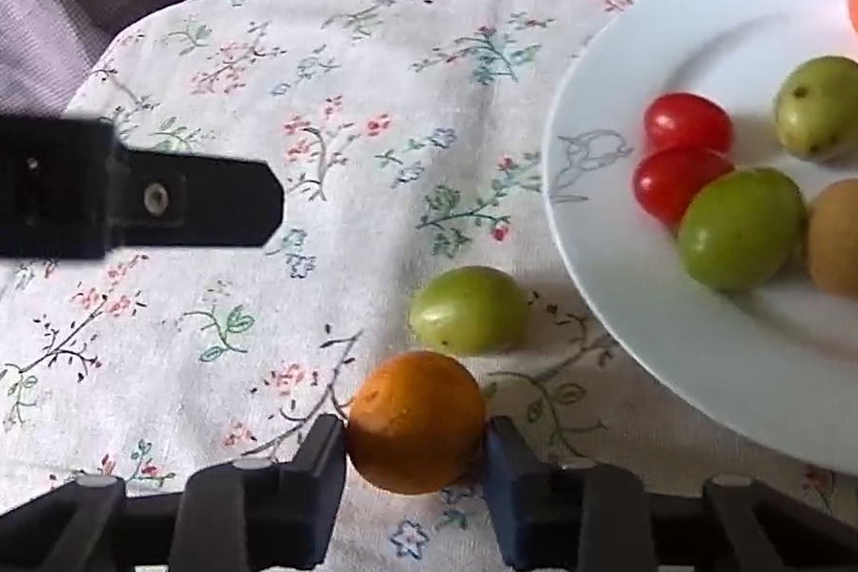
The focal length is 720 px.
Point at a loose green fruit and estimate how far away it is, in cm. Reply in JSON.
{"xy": [470, 312], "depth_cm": 18.1}
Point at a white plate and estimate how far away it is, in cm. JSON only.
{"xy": [783, 388], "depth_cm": 14.4}
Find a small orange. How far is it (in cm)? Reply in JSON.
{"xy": [417, 422], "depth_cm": 13.5}
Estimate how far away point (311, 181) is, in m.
0.264
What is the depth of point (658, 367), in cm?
15.5
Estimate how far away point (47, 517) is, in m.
0.079
